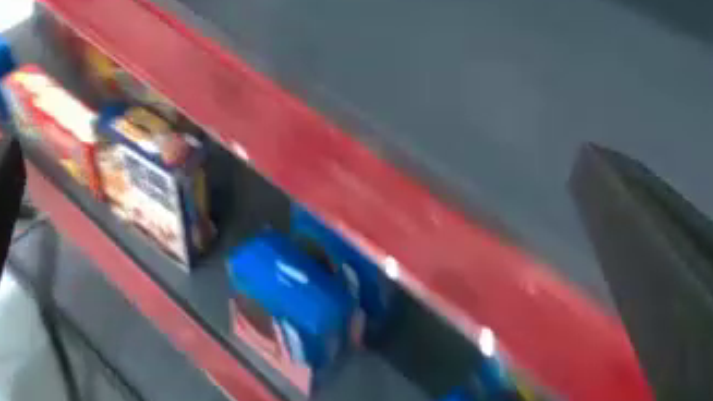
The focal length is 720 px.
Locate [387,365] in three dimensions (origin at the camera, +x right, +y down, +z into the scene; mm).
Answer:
(22, 138, 611)

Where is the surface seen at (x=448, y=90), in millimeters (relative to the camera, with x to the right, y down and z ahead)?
(36, -45, 300)

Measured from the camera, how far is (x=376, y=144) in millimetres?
284

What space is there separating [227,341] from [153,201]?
0.455 ft

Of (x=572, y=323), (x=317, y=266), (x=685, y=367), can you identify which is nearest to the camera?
(x=685, y=367)

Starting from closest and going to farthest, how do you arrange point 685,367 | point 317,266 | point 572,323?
point 685,367 → point 572,323 → point 317,266

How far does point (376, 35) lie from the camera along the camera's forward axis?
0.316 metres

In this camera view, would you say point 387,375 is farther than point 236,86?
Yes

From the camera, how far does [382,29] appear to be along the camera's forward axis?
319 mm

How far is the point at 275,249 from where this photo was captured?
570 millimetres

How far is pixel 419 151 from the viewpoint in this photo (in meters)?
0.281

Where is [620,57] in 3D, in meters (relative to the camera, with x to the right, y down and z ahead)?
(0.108, -0.060, 0.315)

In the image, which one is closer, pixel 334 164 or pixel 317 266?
pixel 334 164

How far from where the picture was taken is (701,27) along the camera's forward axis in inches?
12.87

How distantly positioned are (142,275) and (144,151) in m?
0.152

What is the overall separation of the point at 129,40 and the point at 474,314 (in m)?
0.208

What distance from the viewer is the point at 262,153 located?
0.311 meters

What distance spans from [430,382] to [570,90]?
360 millimetres

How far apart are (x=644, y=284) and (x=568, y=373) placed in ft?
0.526

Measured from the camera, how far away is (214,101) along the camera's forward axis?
318mm

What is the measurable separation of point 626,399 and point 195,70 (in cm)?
21.5

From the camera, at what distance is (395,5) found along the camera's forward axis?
0.327 meters

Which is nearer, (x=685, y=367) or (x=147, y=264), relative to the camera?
(x=685, y=367)
